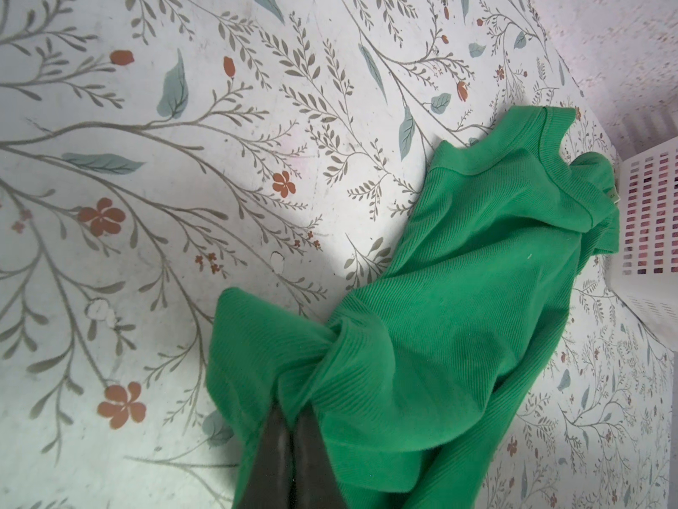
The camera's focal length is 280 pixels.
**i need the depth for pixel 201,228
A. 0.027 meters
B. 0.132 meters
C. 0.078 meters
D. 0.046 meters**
B. 0.132 meters

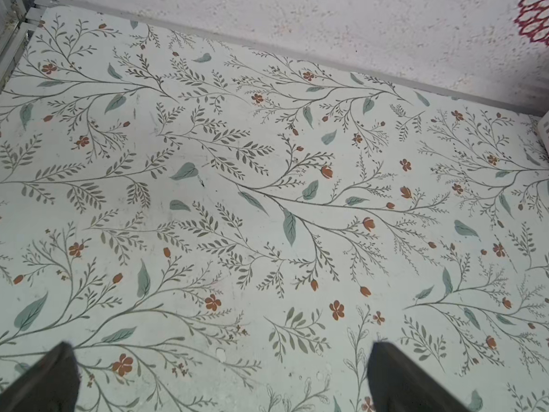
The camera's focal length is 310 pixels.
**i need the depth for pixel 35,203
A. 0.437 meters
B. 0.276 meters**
B. 0.276 meters

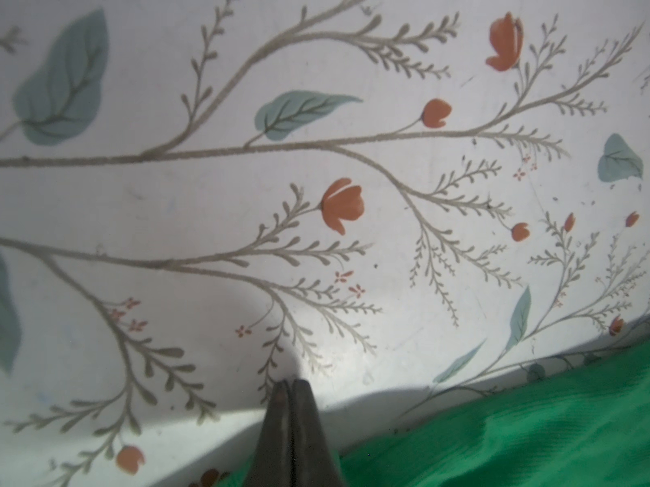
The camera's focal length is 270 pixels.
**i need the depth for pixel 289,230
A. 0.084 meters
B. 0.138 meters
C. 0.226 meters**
A. 0.084 meters

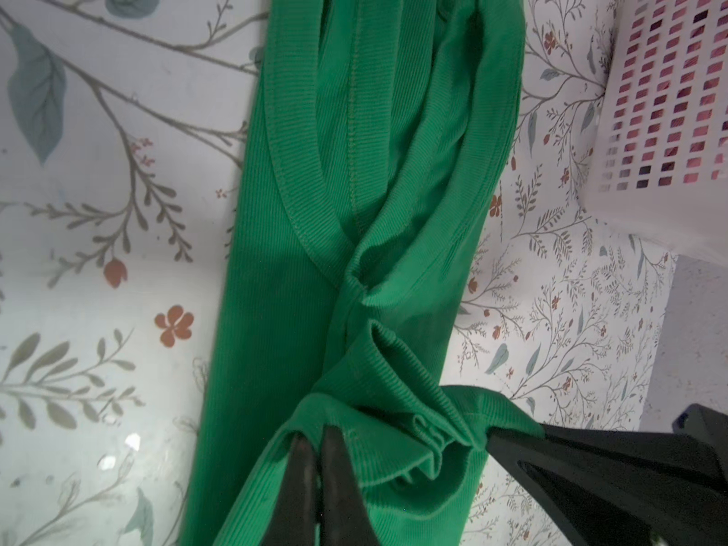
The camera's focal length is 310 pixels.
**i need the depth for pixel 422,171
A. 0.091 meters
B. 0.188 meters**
B. 0.188 meters

